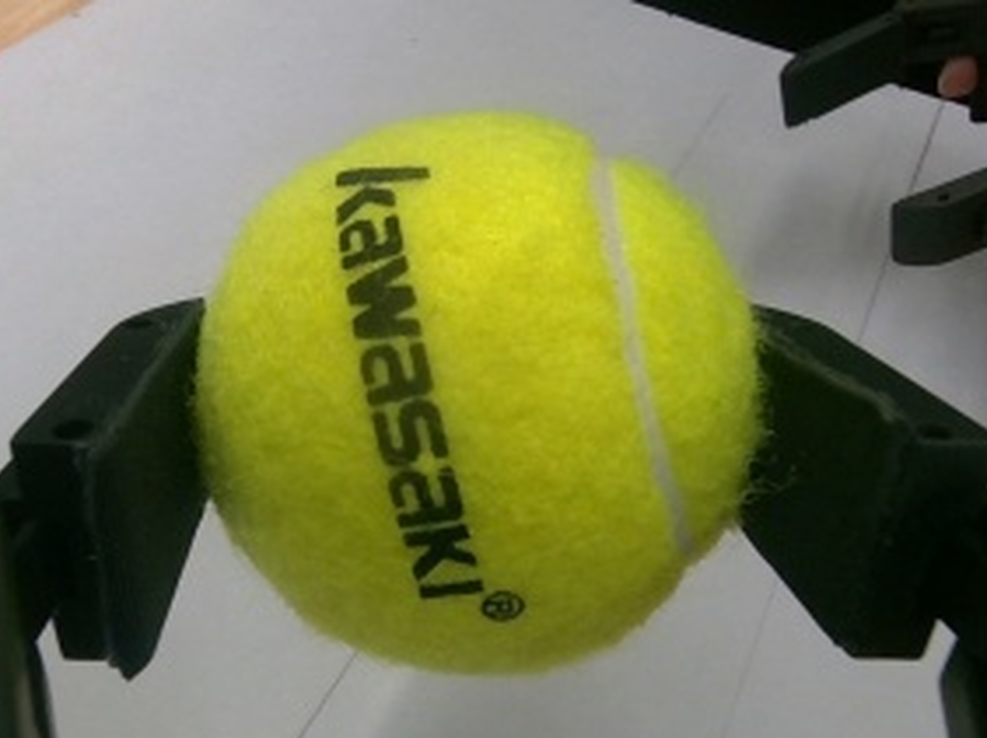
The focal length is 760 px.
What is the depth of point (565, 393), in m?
0.075
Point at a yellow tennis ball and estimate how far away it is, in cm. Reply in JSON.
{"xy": [477, 365], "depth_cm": 7.5}
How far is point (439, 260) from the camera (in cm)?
7.6
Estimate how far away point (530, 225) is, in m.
0.077
